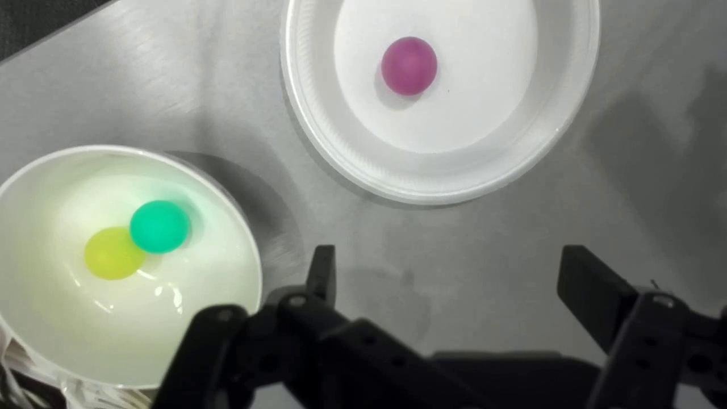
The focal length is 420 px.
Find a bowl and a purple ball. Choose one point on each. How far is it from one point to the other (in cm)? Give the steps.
Bowl: at (57, 192), depth ~ 28.4 cm
Purple ball: at (409, 66), depth ~ 27.8 cm
Gap in the image plane ~ 25.3 cm
Depth gap = 28.4 - 27.8 = 0.6 cm
Distance = sqrt(gap in the image plane**2 + depth gap**2) = sqrt(25.3**2 + 0.6**2) = 25.3 cm
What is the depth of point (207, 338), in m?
0.10
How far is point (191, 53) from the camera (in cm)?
29.6
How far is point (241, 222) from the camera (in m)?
0.27
